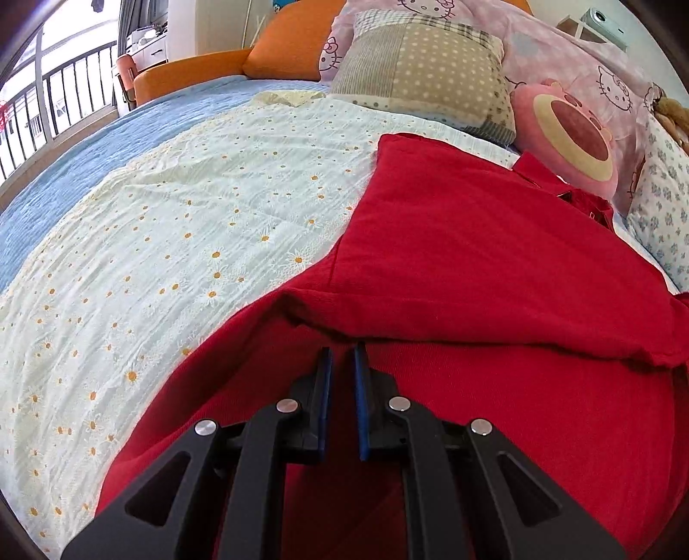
### Now find how far the surface at (364, 406) is from the surface at (383, 297). Report lengths in cm.
5.5 centimeters

### Looking at this photo, what's the depth of the surface at (364, 406) in cm?
7.4 centimeters

### what depth is the surface at (218, 350) at
Report lengths in cm.
10.2 centimeters

### From where this photo was taken, how far away is the surface at (387, 139) in cm?
25.3 centimeters

### The surface at (384, 210) and the surface at (218, 350): distance in cm?
12.6 centimeters

### Compute the depth of the surface at (383, 297) in camera coordinates. Report lengths in cm.
11.8 centimeters

